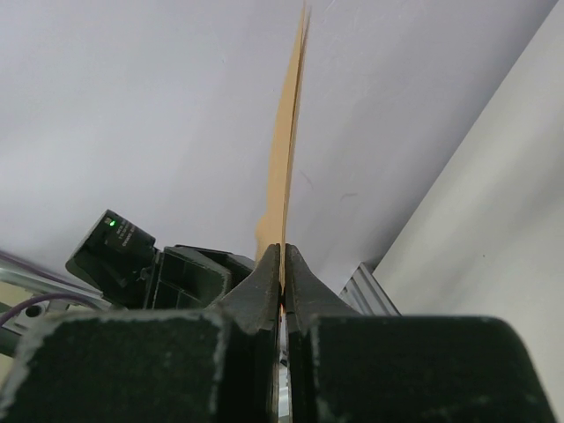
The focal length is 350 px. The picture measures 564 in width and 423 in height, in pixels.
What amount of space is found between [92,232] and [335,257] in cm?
55.2

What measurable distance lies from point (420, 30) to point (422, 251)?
392mm

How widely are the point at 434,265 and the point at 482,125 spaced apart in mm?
267

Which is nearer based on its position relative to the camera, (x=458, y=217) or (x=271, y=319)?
(x=271, y=319)

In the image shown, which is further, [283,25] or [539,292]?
[283,25]

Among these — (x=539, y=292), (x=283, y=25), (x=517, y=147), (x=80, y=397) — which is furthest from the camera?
(x=283, y=25)

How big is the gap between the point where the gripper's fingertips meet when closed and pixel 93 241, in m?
0.22

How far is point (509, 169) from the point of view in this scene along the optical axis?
51.9cm

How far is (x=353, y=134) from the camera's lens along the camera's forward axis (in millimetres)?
660

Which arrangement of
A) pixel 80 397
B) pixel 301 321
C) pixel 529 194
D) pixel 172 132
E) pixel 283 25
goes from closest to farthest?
pixel 80 397, pixel 301 321, pixel 529 194, pixel 283 25, pixel 172 132

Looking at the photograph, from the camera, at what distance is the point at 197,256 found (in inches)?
9.37

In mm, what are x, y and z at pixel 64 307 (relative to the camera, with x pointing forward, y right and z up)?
(670, -435, -184)

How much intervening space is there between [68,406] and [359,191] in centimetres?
70.3

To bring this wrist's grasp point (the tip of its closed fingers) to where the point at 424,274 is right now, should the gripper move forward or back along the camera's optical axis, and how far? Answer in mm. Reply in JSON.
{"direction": "forward", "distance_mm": 441}

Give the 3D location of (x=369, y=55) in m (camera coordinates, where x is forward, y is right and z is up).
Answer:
(0.606, 0.148, 0.281)

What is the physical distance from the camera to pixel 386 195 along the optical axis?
719 mm

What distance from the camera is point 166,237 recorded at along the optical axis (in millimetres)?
689

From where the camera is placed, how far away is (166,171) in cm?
63.7

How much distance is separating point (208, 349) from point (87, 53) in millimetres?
655

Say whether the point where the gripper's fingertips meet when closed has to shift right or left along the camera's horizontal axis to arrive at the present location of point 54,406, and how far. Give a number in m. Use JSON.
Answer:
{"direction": "left", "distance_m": 0.018}

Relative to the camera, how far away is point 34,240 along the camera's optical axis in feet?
2.15

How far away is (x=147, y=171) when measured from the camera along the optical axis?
24.88 inches

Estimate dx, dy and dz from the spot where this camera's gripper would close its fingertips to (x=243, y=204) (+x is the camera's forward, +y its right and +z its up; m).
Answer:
(0.535, -0.082, 0.034)

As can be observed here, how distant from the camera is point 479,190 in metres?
0.56

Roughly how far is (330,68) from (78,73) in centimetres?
42.0

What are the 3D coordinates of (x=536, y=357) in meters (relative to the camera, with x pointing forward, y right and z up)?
(0.384, 0.282, -0.162)

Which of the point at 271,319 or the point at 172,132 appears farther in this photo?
the point at 172,132
